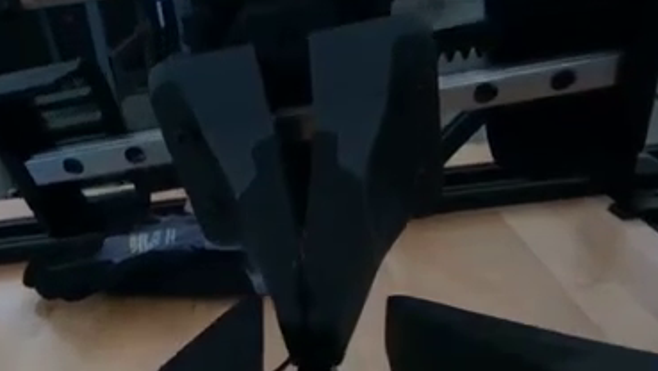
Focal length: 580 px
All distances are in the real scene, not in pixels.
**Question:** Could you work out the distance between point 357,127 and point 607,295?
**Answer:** 0.394m

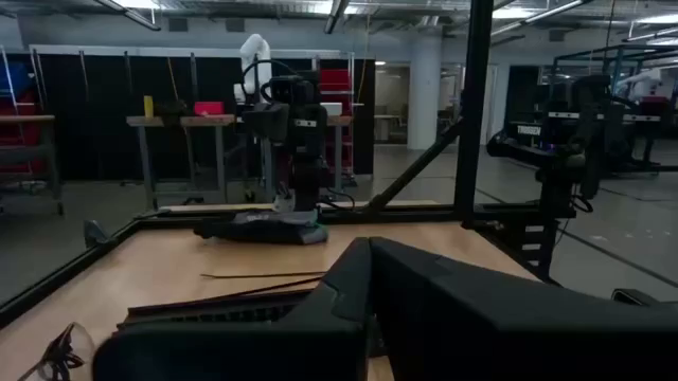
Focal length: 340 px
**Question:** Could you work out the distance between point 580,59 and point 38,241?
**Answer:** 6.743m

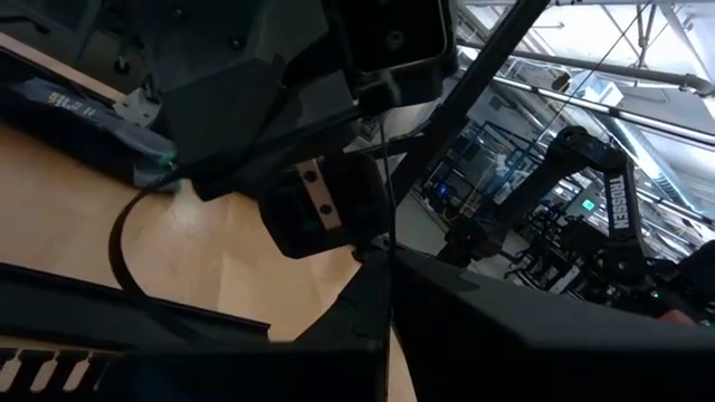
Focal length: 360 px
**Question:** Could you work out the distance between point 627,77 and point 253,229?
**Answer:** 4.307m

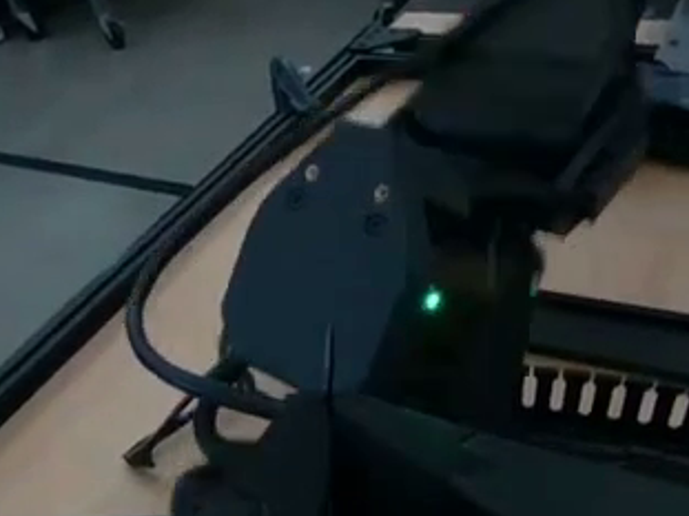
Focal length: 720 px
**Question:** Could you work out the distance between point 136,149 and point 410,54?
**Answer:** 1.898m

